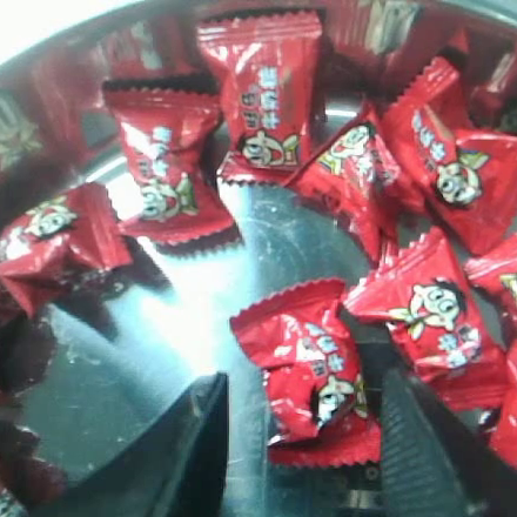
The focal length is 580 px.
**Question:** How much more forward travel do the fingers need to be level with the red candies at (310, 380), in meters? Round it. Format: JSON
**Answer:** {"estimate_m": 0.01}

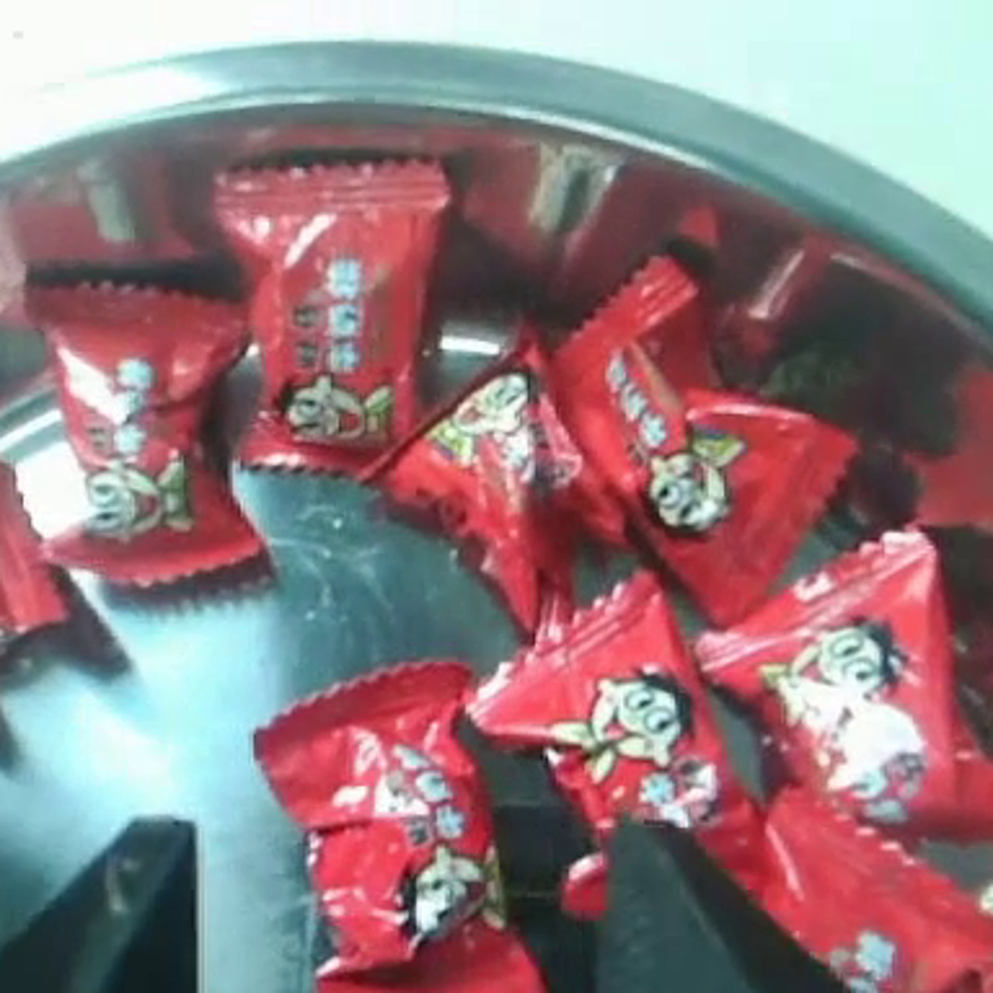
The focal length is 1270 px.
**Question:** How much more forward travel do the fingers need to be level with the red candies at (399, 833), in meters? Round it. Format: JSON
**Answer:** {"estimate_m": 0.03}

